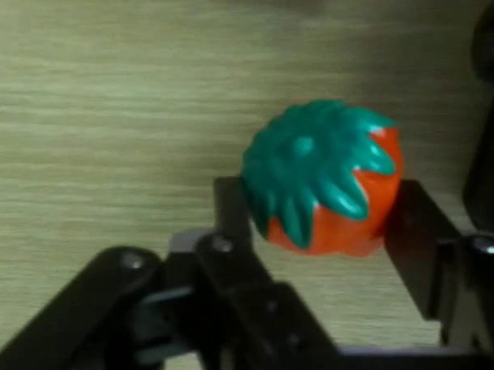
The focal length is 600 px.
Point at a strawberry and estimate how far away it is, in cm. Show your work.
Position in the image: (323, 178)
Edge pixels: (243, 155), (395, 197)
Apparent span = √((395 − 243)² + (197 − 155)²) = 158 px
Real span ≈ 4.2 cm
Distance = focal length × real span ÷ apparent span = 600 × 4.2 ÷ 158 = 15.9 cm
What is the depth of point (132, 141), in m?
0.215
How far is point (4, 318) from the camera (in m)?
0.250
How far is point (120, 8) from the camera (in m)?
0.198
